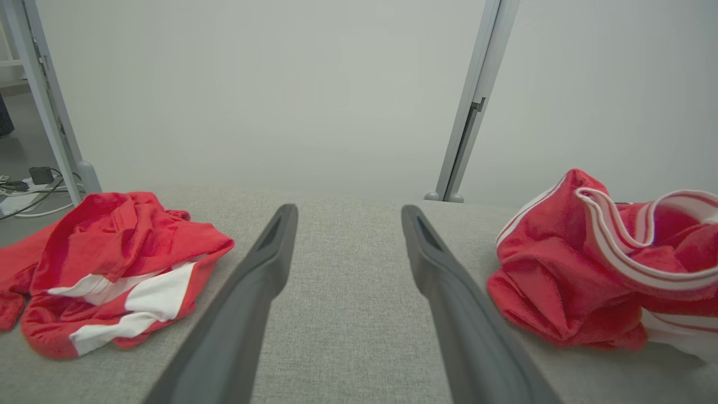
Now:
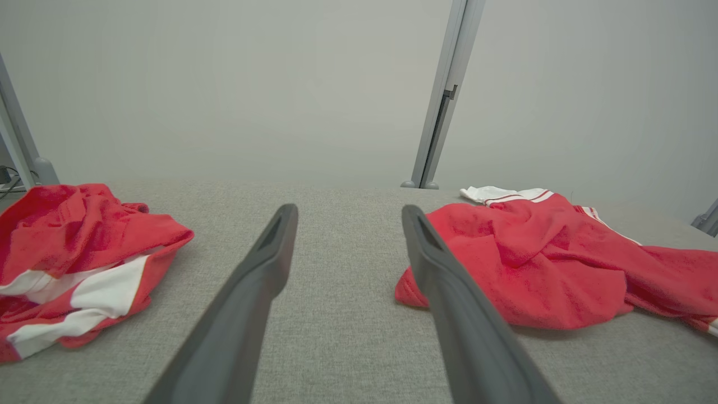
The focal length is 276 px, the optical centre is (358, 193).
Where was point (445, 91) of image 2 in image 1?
[473, 103]
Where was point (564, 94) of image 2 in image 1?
[595, 108]
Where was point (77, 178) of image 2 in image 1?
[114, 181]
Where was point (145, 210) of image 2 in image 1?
[187, 217]
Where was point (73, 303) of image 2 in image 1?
[127, 306]
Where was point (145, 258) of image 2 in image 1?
[191, 265]
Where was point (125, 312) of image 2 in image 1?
[174, 316]
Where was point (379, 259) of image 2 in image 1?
[409, 274]
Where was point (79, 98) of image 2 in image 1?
[122, 106]
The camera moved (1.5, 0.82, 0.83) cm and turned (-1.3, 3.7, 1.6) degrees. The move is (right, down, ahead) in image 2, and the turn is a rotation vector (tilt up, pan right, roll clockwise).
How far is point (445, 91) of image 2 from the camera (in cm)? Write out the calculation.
Same point in image 1: (473, 103)
Lens distortion: small
With the camera's turn undone = (473, 103) rotated by (1.3, -3.7, -1.6) degrees = (451, 95)
Shift in x = 451 - 445 = 6 px, too small to triangulate
Depth by eye: about 67.3 cm
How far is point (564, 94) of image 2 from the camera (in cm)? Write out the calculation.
Same point in image 1: (595, 108)
Lens distortion: too large to triangulate
Depth by eye: about 68.0 cm
